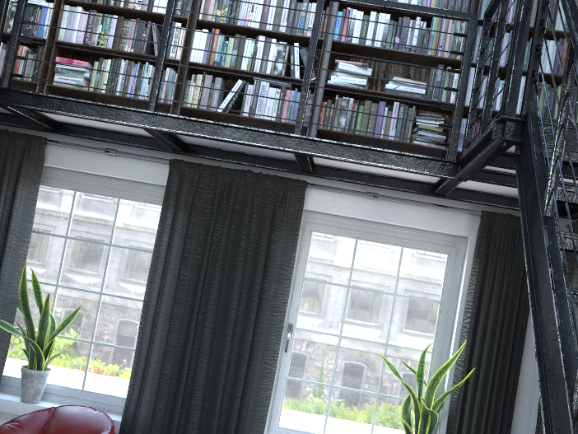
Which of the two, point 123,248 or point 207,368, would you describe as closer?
point 207,368

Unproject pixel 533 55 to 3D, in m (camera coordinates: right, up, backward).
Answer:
(0.95, 0.63, -2.83)

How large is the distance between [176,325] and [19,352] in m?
1.21

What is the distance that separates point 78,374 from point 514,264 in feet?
9.99

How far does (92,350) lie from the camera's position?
16.7ft

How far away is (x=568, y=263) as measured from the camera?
14.4 feet

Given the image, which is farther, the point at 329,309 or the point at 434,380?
the point at 329,309

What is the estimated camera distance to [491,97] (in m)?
3.40

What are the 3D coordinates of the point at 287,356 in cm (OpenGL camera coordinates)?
(-1, -95, -497)

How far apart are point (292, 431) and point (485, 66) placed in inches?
107

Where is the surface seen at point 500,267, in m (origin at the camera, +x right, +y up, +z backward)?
(1.37, -0.33, -4.69)

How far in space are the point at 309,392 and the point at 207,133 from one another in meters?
1.98

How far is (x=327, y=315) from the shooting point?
4999mm

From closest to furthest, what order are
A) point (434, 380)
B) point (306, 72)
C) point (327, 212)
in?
1. point (306, 72)
2. point (434, 380)
3. point (327, 212)

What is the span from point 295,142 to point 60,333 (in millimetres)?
2316

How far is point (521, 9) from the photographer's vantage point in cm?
285

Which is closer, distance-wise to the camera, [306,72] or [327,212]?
[306,72]

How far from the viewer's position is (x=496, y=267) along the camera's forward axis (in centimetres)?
469

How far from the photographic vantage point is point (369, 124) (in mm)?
4673

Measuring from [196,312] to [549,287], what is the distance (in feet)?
10.0

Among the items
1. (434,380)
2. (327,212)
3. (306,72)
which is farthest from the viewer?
(327,212)

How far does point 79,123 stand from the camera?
4957 mm

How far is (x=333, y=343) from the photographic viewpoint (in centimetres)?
498
